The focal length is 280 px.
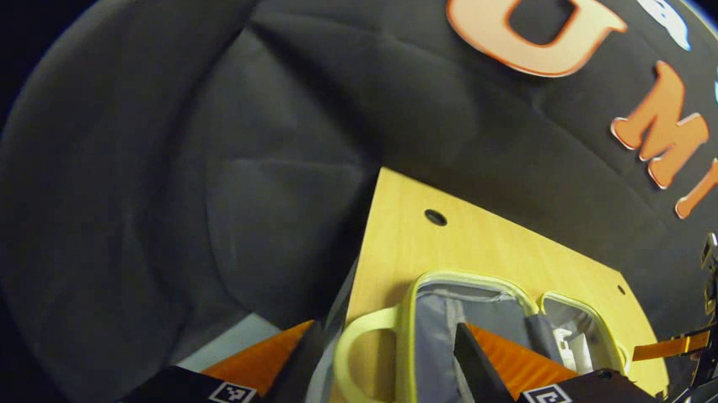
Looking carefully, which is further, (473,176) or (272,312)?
(272,312)

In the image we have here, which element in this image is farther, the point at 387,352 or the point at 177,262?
the point at 177,262

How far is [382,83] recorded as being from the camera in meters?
0.519

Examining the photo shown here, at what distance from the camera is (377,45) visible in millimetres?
456

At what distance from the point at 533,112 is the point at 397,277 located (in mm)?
489

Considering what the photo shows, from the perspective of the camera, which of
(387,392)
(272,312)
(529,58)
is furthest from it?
(272,312)

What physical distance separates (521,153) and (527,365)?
2.009 ft

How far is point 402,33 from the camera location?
0.431m

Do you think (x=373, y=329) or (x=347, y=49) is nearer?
(x=373, y=329)

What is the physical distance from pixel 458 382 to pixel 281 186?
0.594m

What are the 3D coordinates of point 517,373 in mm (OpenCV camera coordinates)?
(62, 78, 73)

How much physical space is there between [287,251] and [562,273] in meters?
0.804

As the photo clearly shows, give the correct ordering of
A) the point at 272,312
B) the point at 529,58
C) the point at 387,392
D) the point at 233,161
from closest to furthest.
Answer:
the point at 387,392, the point at 529,58, the point at 233,161, the point at 272,312

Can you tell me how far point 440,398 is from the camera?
0.199m

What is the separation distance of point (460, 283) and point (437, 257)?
0.396 ft

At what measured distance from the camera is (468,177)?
650 mm

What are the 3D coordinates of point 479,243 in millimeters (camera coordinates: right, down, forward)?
(273, 107, 564)

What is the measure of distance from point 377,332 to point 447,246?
0.294m

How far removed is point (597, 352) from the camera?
0.280 metres

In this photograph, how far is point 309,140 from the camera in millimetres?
618

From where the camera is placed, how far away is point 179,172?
0.498 meters

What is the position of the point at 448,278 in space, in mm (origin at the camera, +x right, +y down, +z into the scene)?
(125, 124, 350)

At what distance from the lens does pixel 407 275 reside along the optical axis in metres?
0.408
